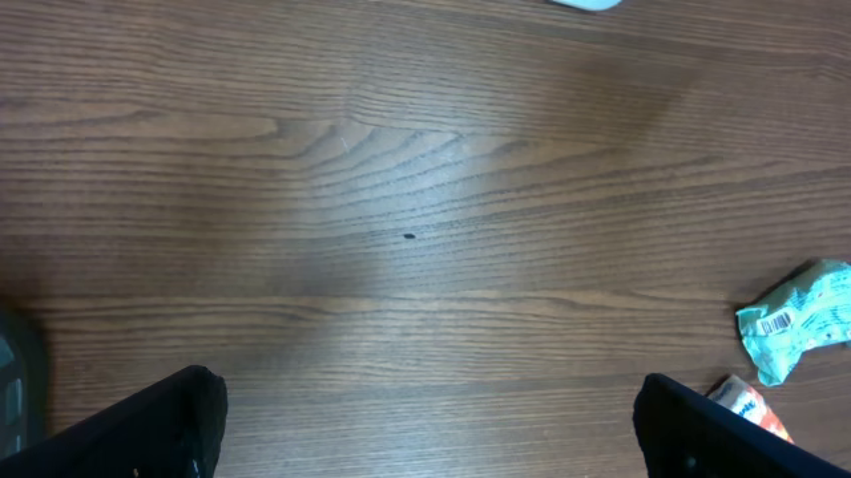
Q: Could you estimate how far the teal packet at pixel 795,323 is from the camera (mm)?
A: 375 mm
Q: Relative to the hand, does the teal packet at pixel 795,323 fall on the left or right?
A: right
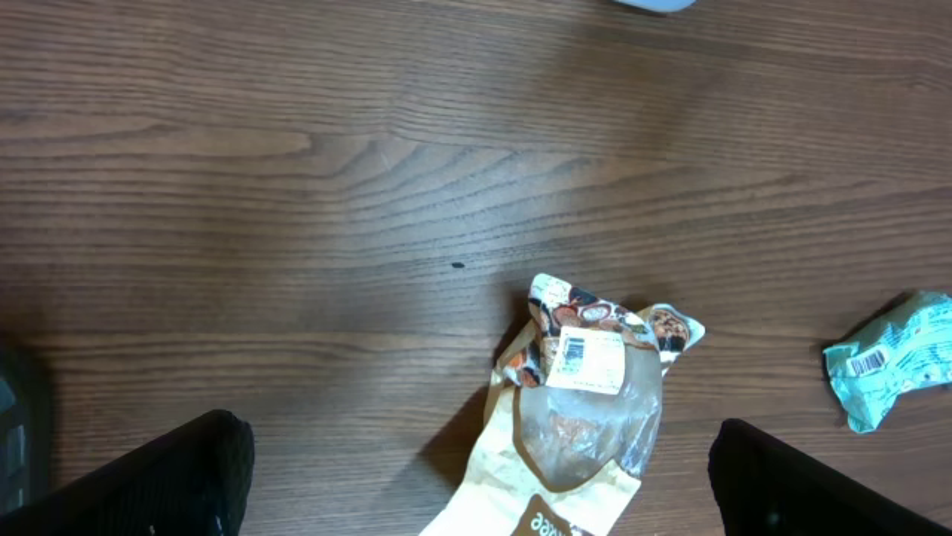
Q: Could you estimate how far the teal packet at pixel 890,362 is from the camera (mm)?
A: 375 mm
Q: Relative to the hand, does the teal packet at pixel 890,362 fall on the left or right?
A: right
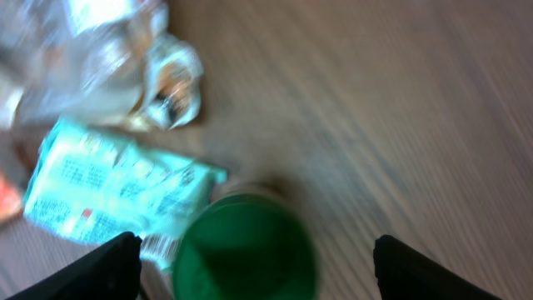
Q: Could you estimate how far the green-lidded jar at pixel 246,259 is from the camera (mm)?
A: 115 mm
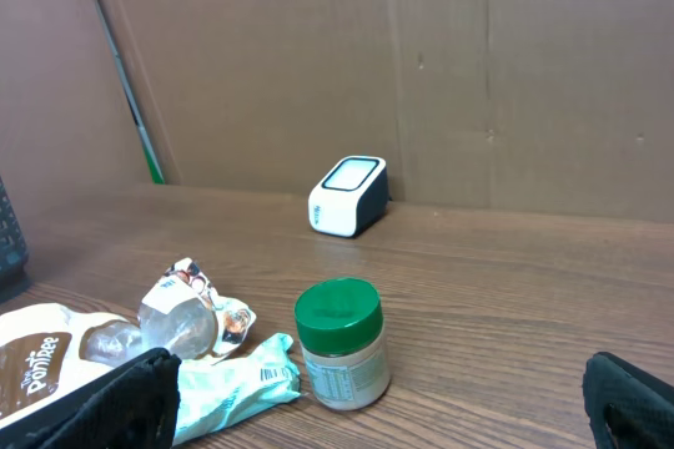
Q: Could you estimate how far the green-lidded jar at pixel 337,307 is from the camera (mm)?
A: 303 mm
